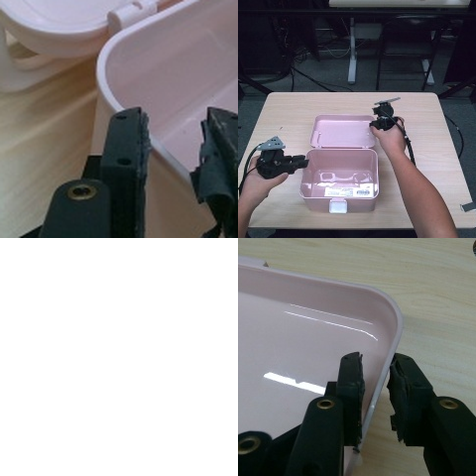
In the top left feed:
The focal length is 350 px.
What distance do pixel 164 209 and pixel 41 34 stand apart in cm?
8.2

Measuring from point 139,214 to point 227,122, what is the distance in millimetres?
35

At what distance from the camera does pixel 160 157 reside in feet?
0.303

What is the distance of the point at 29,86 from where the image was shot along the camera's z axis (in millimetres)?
261

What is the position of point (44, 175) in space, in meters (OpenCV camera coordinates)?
(-0.048, 0.037, 0.232)

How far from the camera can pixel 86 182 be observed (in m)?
0.074

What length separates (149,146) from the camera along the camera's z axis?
0.092 m

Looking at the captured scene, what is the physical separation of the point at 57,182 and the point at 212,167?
16.1 centimetres

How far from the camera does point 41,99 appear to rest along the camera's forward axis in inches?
10.38

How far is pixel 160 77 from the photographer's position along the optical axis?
184 mm

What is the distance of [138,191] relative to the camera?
0.248 ft

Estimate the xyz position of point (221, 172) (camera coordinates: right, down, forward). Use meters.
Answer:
(0.024, 0.013, 0.082)

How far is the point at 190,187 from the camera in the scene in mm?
88

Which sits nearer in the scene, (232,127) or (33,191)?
(232,127)

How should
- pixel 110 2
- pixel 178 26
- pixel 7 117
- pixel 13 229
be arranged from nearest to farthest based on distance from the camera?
pixel 178 26, pixel 110 2, pixel 13 229, pixel 7 117

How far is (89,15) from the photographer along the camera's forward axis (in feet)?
0.586

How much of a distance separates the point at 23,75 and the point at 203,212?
7.24 inches

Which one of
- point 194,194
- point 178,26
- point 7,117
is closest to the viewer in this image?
point 194,194

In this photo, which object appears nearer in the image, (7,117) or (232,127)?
(232,127)

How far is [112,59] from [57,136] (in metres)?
0.141

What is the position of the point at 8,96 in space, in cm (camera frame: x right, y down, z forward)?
(-7.9, -1.6, 26.1)

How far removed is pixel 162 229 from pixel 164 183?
0.035 meters

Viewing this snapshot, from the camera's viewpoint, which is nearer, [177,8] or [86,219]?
[86,219]
